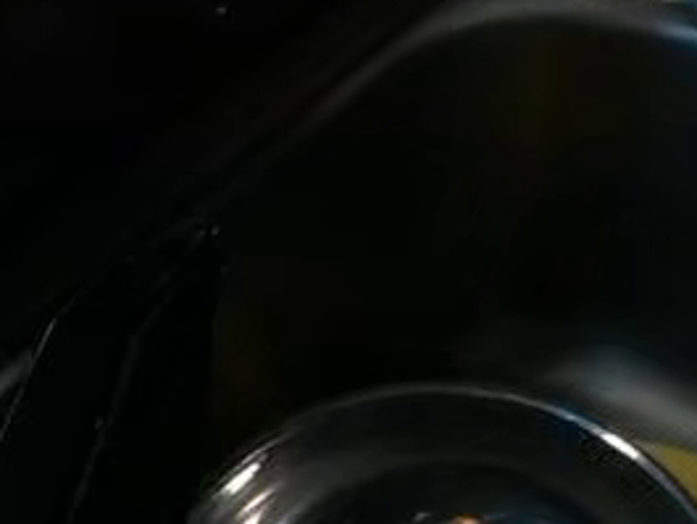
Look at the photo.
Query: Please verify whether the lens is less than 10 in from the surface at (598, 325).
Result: No
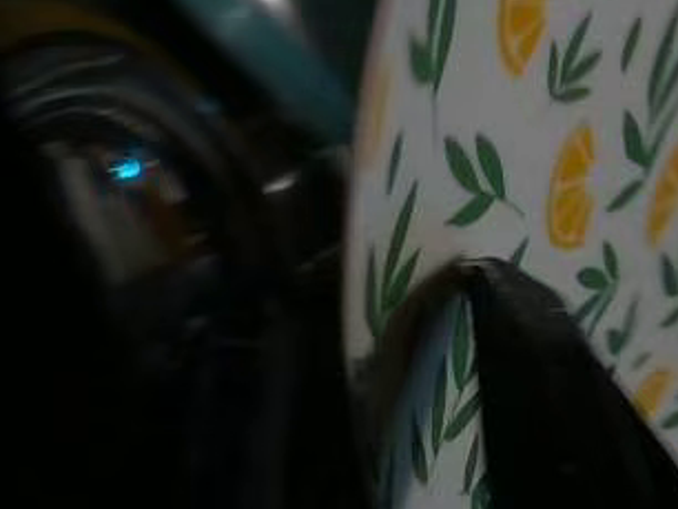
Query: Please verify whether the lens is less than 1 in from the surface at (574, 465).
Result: No
